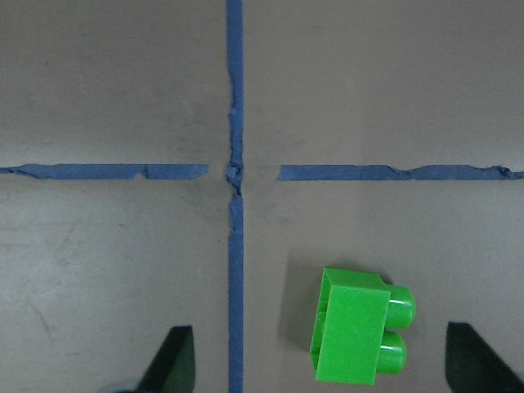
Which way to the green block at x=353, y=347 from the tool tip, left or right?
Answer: right
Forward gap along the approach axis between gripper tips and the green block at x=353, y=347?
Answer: 89 mm
